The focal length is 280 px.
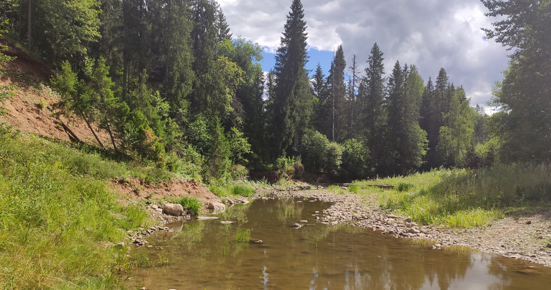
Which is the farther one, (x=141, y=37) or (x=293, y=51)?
(x=293, y=51)

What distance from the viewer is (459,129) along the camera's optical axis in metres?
46.5

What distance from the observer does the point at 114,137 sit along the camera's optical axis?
15328mm

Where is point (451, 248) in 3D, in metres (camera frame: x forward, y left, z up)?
(7.92, -4.93, -2.91)

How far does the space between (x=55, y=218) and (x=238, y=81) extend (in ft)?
97.2

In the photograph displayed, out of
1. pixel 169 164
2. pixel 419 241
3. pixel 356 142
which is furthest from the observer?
pixel 356 142

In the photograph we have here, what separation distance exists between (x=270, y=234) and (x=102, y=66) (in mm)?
11911

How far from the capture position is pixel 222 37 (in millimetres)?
43562

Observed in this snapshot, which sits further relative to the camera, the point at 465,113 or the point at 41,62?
the point at 465,113

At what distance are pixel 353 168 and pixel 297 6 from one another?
2281cm

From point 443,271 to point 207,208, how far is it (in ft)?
35.0

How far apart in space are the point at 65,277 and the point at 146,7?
23.7 m

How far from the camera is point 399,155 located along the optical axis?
41969mm

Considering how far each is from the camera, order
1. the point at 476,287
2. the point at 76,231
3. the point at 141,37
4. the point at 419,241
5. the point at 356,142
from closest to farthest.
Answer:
the point at 476,287, the point at 76,231, the point at 419,241, the point at 141,37, the point at 356,142

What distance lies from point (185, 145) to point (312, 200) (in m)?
11.0

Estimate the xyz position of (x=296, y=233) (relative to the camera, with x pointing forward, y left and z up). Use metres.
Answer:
(9.84, -0.74, -3.08)

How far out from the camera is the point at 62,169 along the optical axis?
937 centimetres

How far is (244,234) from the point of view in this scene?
357 inches

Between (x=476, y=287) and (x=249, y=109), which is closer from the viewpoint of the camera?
(x=476, y=287)

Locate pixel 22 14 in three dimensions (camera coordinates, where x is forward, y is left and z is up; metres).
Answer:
(22.44, 20.06, 10.31)

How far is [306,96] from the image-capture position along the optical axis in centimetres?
3678

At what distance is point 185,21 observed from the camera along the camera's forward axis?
24.2m

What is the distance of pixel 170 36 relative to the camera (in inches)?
918
